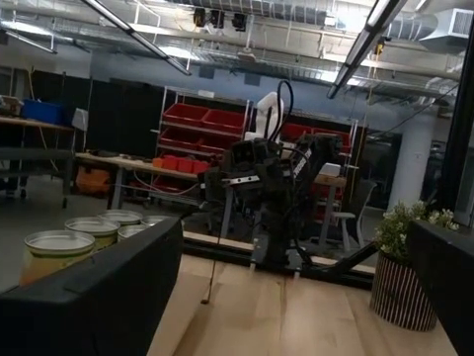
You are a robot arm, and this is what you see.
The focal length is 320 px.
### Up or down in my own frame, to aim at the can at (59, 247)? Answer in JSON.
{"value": "down"}

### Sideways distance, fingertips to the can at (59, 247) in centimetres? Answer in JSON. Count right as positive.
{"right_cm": -23.7}

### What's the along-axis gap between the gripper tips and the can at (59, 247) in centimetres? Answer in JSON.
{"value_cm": 19.4}

